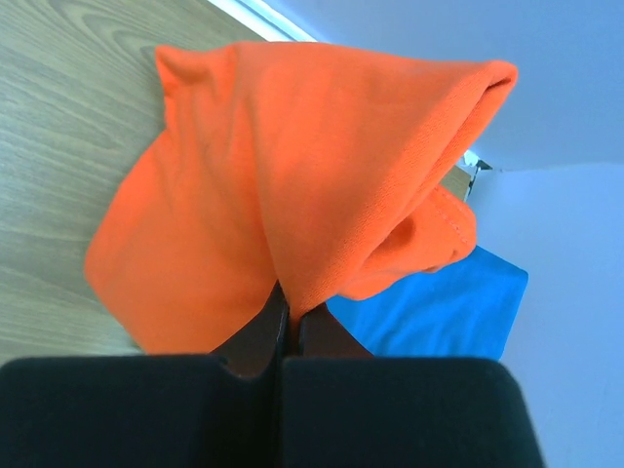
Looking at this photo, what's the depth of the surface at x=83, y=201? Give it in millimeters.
around 277 mm
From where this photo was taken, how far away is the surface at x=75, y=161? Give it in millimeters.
around 273 mm
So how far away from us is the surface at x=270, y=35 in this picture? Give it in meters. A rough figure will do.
around 0.33 m
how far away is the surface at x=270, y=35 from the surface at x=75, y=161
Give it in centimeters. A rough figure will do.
around 19 cm
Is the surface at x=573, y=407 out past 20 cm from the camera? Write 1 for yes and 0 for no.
1
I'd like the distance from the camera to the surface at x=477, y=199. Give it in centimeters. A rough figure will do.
around 50 cm
